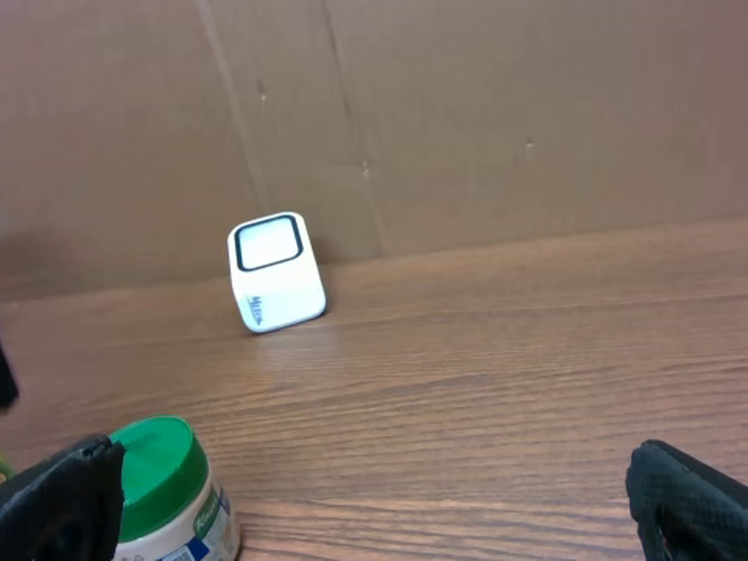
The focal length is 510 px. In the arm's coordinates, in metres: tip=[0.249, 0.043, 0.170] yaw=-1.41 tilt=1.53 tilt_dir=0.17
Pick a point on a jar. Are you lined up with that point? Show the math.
Jar: pixel (179, 527)
Going straight down, the gripper lands: below the image
Error right in the image ≈ -0.135 m
Error up in the image ≈ 0.102 m
Image right, in the arm's axes = (cos(yaw), sin(yaw)) = (cos(-1.41), sin(-1.41)) = (0.160, -0.987)
Image up, in the arm's axes = (-sin(yaw), cos(yaw)) = (0.987, 0.160)
Move = error right · image right + error up · image up = -0.135 · (0.160, -0.987) + 0.102 · (0.987, 0.160) = (0.079, 0.150) m
New position = tip + move = (0.249, 0.043) + (0.079, 0.150) = (0.328, 0.193) m
Length of the move = √(0.079² + 0.150²) = 0.170 m
Lined up (within 0.02 m)? 0.170 ≥ 0.02, so no
